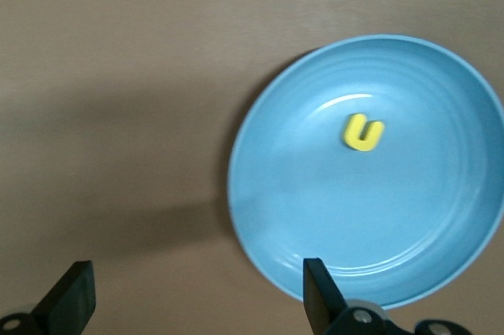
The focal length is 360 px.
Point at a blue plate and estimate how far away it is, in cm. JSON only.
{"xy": [441, 216], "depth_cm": 26.5}
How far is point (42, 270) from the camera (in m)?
0.268
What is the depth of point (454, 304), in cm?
28.8
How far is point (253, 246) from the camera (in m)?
0.248
